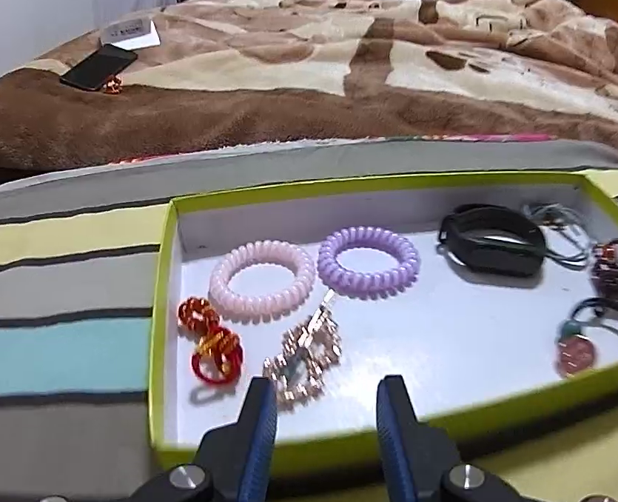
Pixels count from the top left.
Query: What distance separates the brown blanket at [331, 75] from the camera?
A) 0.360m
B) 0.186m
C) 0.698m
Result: C)
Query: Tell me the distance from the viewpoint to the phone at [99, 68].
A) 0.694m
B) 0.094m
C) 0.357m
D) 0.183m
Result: A)
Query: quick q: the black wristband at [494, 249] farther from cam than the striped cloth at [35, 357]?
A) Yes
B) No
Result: A)
